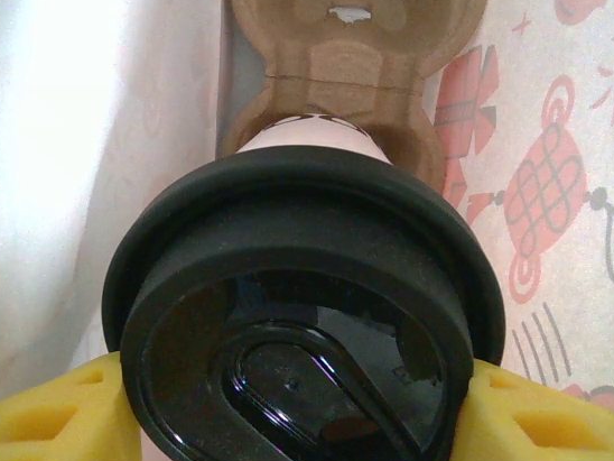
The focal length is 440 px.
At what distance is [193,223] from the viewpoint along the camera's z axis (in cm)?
8.2

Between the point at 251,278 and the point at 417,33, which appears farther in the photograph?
the point at 417,33

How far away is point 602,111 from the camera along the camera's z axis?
0.105 metres

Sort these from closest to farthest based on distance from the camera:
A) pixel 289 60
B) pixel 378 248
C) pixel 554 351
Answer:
pixel 378 248 < pixel 554 351 < pixel 289 60

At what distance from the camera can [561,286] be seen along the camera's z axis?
0.368 feet

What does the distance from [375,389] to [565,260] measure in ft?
0.205

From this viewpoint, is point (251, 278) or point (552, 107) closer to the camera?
point (251, 278)

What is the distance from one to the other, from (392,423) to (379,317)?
2.4 centimetres

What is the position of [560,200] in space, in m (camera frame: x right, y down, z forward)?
(0.066, -0.008, 0.116)

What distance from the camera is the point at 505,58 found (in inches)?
5.98

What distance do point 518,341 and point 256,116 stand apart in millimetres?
139

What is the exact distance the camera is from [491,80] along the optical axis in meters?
0.161

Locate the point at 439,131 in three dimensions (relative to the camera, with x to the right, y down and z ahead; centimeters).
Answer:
(6.1, -4.5, 20.3)

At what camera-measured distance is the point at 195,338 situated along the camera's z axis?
8.2 cm

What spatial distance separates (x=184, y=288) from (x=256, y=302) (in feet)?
0.043

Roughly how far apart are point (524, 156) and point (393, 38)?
91mm

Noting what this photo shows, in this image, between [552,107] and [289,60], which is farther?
[289,60]

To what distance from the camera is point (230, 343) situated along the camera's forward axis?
0.082 metres

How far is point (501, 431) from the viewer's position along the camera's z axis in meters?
0.071

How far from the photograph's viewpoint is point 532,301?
123 mm

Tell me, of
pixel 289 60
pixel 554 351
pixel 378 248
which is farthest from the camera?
pixel 289 60

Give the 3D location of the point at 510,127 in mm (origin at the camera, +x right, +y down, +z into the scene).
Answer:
(66, -34, 145)

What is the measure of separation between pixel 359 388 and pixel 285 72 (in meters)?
0.149
